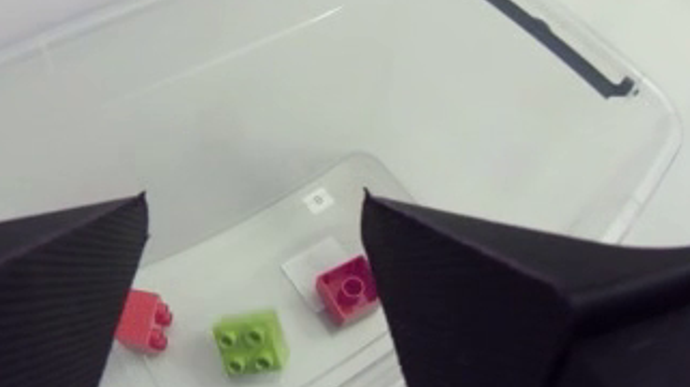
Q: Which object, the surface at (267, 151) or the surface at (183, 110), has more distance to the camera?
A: the surface at (267, 151)
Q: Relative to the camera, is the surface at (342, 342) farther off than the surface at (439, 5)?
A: yes
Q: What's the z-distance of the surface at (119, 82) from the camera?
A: roughly 17.8 centimetres
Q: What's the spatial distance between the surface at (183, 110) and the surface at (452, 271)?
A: roughly 17.3 centimetres
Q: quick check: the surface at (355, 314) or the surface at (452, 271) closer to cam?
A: the surface at (452, 271)
